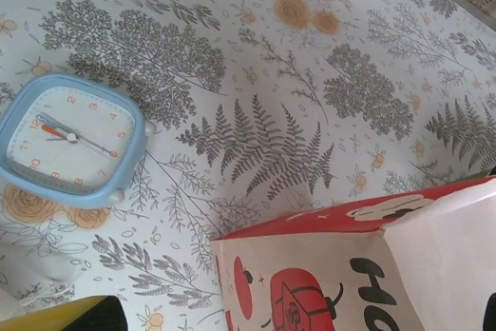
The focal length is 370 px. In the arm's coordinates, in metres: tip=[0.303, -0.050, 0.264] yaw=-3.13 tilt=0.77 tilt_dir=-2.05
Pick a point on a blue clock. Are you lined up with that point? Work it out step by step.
Blue clock: at (68, 142)
Going straight down, the gripper lands at: (184, 272)
Error right in the picture ≈ -0.092 m
Error up in the picture ≈ 0.097 m
Picture right, in the arm's axes = (cos(yaw), sin(yaw)) = (cos(-3.13), sin(-3.13)) = (-1.000, -0.012)
Picture up, in the arm's axes = (-sin(yaw), cos(yaw)) = (0.012, -1.000)
Move = error right × picture right + error up × picture up = -0.092 × (-1.000, -0.012) + 0.097 × (0.012, -1.000) = (0.093, -0.096) m
Target = tip + move = (0.303, -0.050) + (0.093, -0.096) = (0.396, -0.146) m
Length of the move = √(0.093² + (-0.096)²) = 0.134 m
Lined up (within 0.02 m)? 0.134 ≥ 0.02, so no
